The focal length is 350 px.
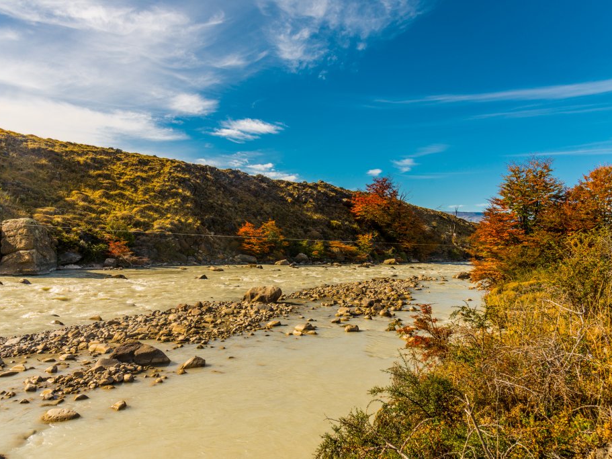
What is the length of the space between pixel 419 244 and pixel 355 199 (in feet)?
49.5

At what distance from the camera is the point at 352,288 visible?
2000 centimetres

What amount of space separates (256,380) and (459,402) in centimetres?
420

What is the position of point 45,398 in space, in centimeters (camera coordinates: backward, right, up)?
(-615, -449, -291)

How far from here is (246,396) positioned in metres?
6.49

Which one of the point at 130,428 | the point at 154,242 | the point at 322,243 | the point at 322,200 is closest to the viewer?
the point at 130,428

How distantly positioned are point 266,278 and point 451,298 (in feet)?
39.0

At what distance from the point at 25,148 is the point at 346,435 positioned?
51.9 metres

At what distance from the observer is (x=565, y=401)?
373 centimetres

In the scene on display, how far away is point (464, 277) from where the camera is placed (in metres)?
26.7

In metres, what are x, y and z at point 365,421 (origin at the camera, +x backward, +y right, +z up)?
(-4.43, 0.76, -2.43)

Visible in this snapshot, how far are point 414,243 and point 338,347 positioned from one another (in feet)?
134

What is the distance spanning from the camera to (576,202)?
1473 centimetres

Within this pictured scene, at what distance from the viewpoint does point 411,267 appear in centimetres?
3667

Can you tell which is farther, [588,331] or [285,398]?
[285,398]

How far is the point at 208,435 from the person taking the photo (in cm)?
521

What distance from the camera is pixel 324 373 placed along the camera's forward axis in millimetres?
7618

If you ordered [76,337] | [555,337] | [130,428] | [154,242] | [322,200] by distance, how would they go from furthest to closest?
[322,200] → [154,242] → [76,337] → [130,428] → [555,337]

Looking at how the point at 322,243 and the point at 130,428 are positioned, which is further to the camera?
the point at 322,243

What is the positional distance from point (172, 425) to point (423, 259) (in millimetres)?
44764

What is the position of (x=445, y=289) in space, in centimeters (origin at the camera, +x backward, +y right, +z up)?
(-2083, 830, -361)

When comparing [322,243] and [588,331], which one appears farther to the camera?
[322,243]

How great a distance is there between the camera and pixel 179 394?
21.3ft
